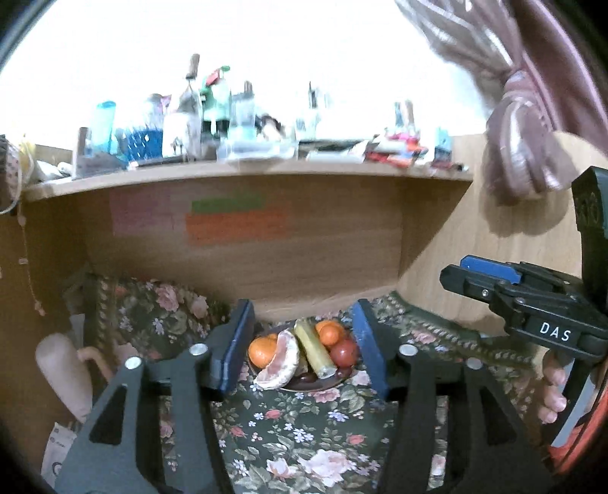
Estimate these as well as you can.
Prompt: The surface at (345,48) from the mandarin at (330,331), distance?
A. 61.1 cm B. 40.0 cm
Response: A.

Prompt: How far does the dark plate at (304,386) sit from the shelf at (243,171)?
A. 152.2 cm B. 69.9 cm C. 32.1 cm D. 331.1 cm
Response: C.

Prompt: Measure the straight-line distance from the long yellow-green stalk at (314,352) to the surface at (366,218).
A. 23.1 cm B. 68.3 cm C. 33.1 cm D. 47.6 cm
Response: C.

Prompt: Estimate depth: the shelf at (243,171).
A. 11.6 cm B. 23.5 cm
Response: B.

Prompt: Taking the flowered cloth at (289,437) as the closer one, how much farther is the red tomato-like fruit at (344,352)?
A. 11.9 cm B. 8.3 cm C. 5.8 cm D. 4.0 cm
Response: A.

Prompt: The mandarin at (330,331) is how far from the camera?
A. 36.5 cm B. 25.4 cm C. 17.6 cm
Response: A.

